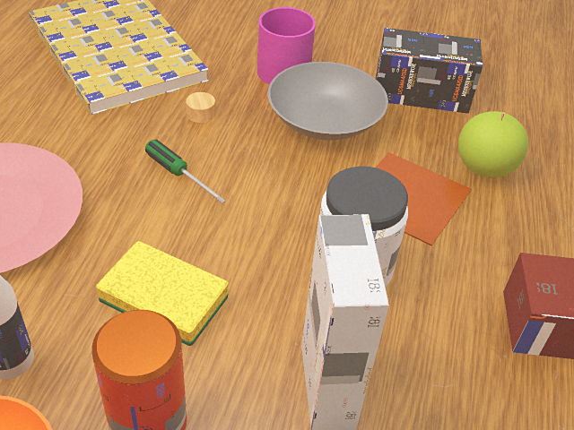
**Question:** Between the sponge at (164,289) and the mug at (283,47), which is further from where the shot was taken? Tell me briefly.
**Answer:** The mug is further away.

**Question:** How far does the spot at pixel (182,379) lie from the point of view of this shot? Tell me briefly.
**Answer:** Roughly 56.5 cm.

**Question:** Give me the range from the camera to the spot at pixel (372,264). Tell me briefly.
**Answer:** Maybe 53.0 cm.

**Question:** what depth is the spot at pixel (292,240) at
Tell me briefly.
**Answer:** Looks like 78.4 cm.

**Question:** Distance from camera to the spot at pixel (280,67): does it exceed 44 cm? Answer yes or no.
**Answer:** Yes

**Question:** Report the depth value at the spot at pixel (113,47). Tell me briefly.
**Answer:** It's about 98.7 cm away.

